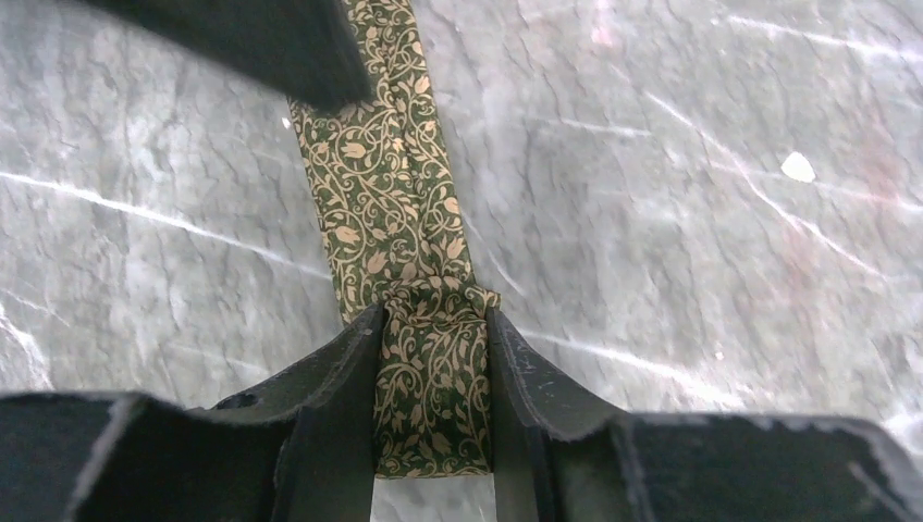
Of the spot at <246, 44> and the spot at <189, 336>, the spot at <246, 44> is higher.
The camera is 163 mm above the work surface.
